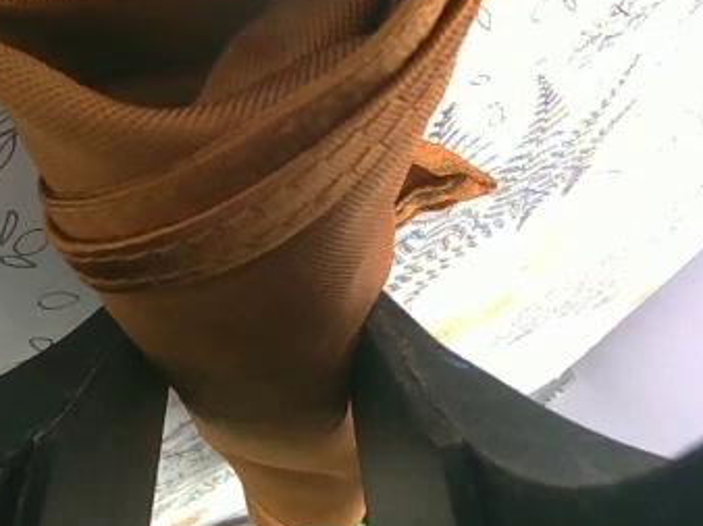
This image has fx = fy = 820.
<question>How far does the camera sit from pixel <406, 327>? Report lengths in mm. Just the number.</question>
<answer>116</answer>
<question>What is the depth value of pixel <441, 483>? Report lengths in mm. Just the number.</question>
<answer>70</answer>
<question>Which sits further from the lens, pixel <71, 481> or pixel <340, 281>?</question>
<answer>pixel <340, 281></answer>
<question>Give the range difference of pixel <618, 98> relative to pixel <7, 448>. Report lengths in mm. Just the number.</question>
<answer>159</answer>
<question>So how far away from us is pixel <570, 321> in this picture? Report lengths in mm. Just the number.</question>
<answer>510</answer>
